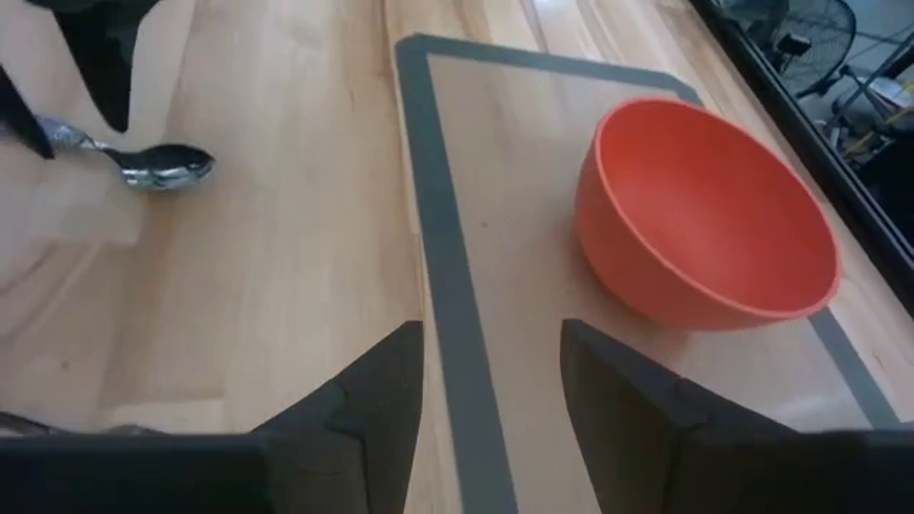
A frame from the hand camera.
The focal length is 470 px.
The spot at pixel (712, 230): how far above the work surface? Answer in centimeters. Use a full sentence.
The spot at pixel (712, 230) is 2.3 cm above the work surface.
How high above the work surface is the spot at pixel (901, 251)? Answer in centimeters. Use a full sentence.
The spot at pixel (901, 251) is 1.6 cm above the work surface.
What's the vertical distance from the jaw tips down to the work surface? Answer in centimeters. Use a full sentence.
The fingertips are 12.4 cm off the work surface.
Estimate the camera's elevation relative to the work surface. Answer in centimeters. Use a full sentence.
The lens's height over the work surface is 21.9 cm.
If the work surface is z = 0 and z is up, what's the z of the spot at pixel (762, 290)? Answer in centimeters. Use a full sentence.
Relative to the work surface, the height of the spot at pixel (762, 290) is 3.6 cm.
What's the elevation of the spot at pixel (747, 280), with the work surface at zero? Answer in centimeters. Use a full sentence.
Measured up from the work surface, the spot at pixel (747, 280) is at 2.9 cm.
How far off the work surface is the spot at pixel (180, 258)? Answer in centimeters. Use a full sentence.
Relative to the work surface, the height of the spot at pixel (180, 258) is 0.0 cm.
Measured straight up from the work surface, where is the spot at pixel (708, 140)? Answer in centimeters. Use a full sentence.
Measured up from the work surface, the spot at pixel (708, 140) is at 6.0 cm.
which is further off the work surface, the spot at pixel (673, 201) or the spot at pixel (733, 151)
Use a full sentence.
The one that's higher is the spot at pixel (733, 151).
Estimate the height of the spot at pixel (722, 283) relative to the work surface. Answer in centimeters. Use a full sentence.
The spot at pixel (722, 283) is 1.7 cm above the work surface.
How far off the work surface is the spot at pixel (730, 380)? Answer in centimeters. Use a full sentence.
Measured up from the work surface, the spot at pixel (730, 380) is at 0.0 cm.
